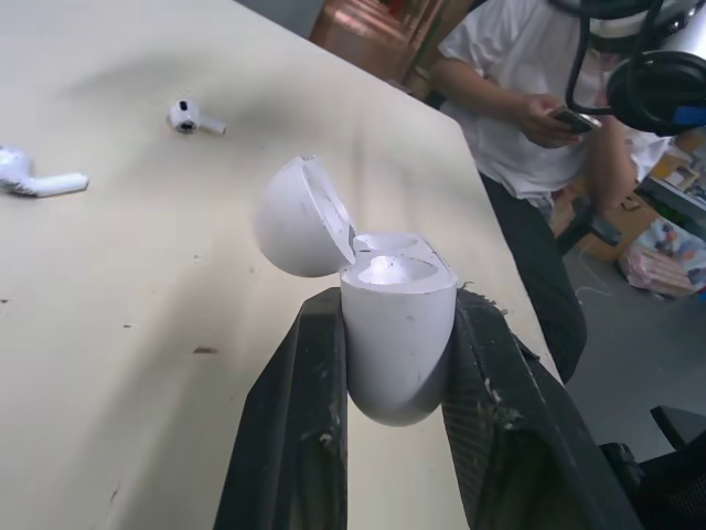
Comparing the surface at (x=494, y=36) with the surface at (x=381, y=367), the nearer to the camera is the surface at (x=381, y=367).
In this image, the surface at (x=541, y=203) is behind the surface at (x=676, y=63) by roughly 0.709 m.
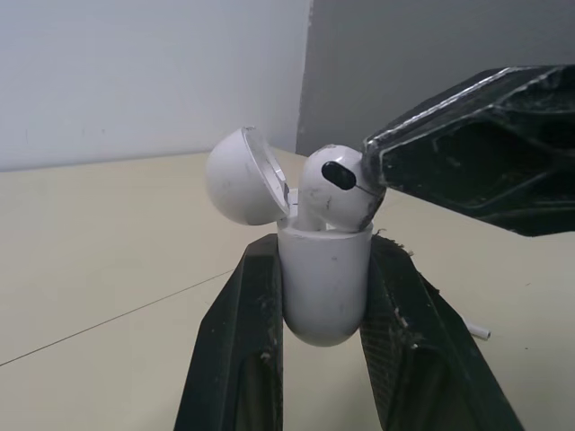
In this image, the surface at (x=89, y=324) is behind the white rounded plastic earbud case located at (x=323, y=297) by roughly 0.151 m.
